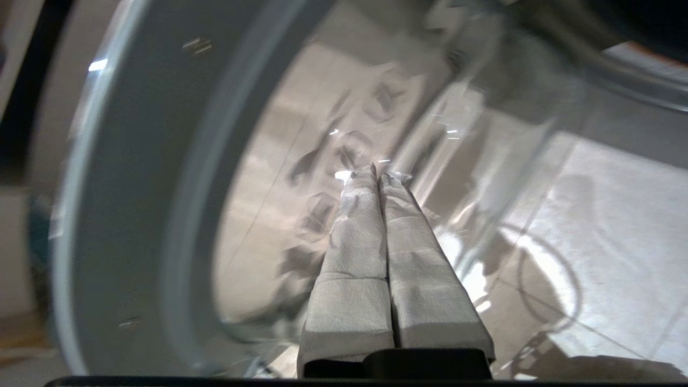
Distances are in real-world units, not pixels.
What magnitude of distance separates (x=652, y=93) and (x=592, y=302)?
0.470 metres

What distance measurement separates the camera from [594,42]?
48.4cm

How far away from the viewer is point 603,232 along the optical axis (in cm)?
76.0

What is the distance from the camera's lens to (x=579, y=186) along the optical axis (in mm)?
780

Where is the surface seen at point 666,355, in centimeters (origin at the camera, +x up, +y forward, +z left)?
(-32.7, 71.5, -67.0)

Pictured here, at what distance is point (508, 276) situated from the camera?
32.19 inches

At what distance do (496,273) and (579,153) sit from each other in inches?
13.00

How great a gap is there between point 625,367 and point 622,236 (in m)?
0.279

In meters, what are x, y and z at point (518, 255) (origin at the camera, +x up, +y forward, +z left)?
(-0.135, 0.813, -0.412)

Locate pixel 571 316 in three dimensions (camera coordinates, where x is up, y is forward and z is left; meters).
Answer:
(-0.266, 0.772, -0.511)

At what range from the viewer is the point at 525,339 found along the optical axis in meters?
0.799

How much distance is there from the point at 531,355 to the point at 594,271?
236 millimetres

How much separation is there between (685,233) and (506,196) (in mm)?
349

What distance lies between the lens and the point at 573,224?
0.780 metres

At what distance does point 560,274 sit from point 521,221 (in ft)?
0.468

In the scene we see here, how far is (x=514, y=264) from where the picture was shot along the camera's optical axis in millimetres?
814

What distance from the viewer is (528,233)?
2.652 feet

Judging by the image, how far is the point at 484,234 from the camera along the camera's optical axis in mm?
841
